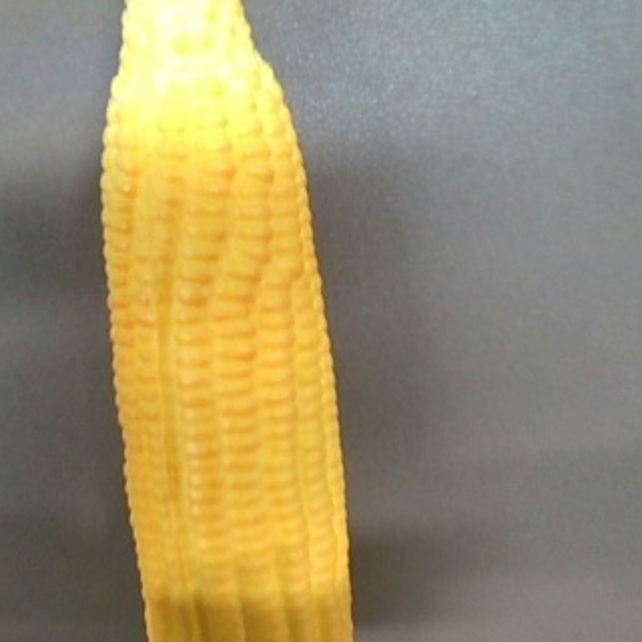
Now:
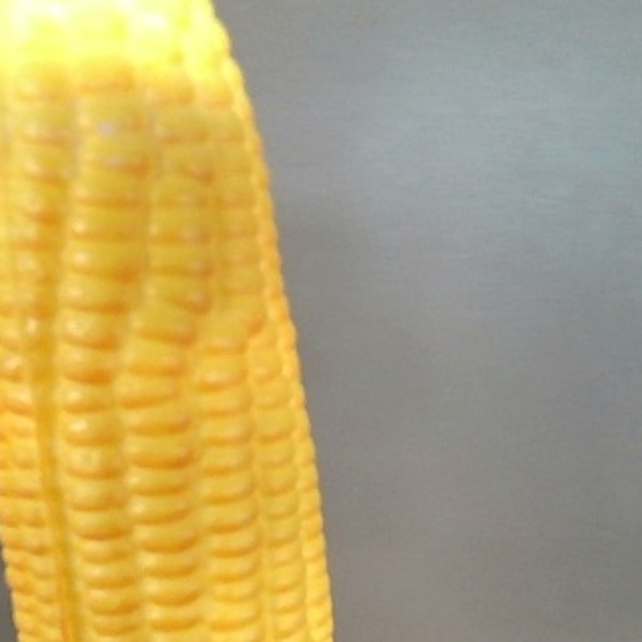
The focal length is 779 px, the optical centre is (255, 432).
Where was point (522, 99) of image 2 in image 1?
out of view
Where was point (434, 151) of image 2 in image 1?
out of view
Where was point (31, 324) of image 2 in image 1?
moved
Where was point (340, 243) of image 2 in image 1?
out of view
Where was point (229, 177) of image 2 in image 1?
moved
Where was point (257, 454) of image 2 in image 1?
moved
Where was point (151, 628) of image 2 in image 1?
moved
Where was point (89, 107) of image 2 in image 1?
moved
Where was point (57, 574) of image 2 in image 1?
moved
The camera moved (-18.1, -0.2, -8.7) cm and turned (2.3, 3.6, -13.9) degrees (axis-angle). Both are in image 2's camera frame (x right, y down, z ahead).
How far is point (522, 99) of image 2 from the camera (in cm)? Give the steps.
Match in image 1: out of view, so can't triangulate
Estimated depth ≈ 25.3 cm
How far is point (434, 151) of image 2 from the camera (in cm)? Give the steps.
Match in image 1: out of view, so can't triangulate
Estimated depth ≈ 26.0 cm
